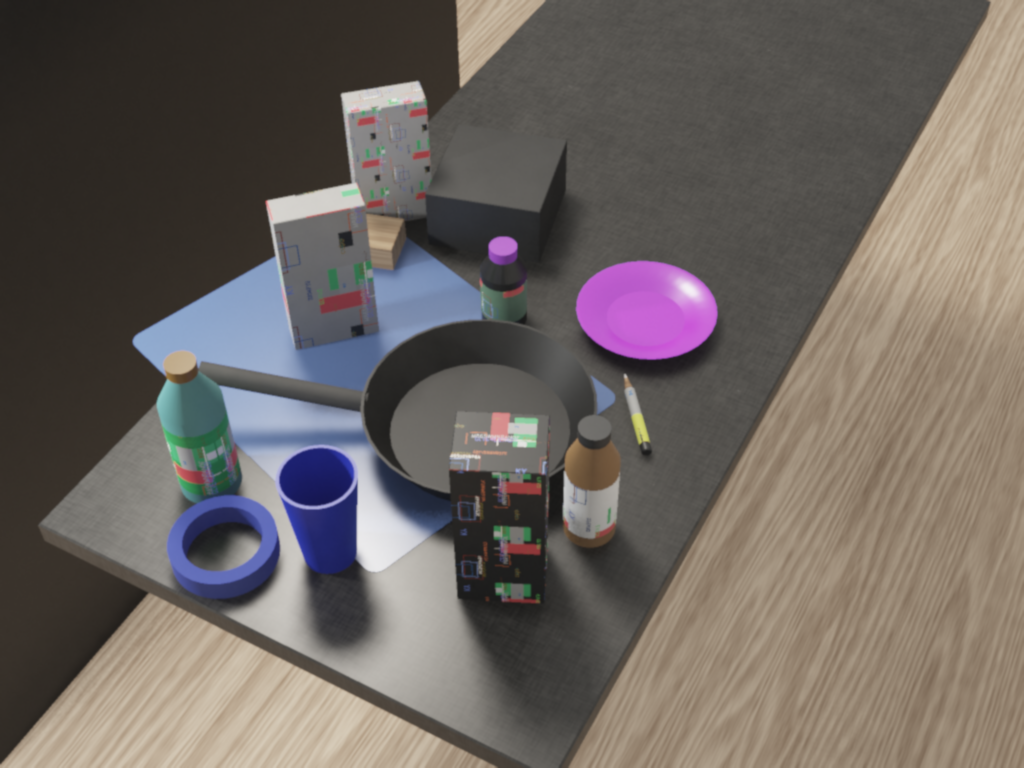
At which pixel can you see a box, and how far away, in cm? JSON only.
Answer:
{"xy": [389, 149], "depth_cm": 155.9}

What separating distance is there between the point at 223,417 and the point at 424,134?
44.7 cm

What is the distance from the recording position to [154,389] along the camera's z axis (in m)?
2.042

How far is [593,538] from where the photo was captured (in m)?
1.303

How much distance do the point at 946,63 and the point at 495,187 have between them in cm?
71.1

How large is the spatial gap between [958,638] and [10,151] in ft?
5.136

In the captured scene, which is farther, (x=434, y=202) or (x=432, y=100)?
(x=432, y=100)

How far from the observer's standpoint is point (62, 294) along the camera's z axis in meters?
1.777

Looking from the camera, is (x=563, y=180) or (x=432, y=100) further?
(x=432, y=100)

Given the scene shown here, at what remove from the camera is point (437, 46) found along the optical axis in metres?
2.461

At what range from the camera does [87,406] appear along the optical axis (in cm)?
190.9

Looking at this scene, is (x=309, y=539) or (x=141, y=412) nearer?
(x=309, y=539)

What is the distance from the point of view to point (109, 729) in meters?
2.066

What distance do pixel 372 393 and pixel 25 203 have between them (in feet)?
1.849

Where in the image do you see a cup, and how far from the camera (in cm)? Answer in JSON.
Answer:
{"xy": [321, 486], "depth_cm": 128.4}

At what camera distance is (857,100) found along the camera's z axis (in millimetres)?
1803

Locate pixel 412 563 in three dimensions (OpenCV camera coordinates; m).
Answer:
(-0.095, 0.171, 1.303)

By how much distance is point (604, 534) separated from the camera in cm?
130.4

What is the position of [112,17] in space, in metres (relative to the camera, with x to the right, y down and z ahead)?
(-0.491, -0.451, 1.678)
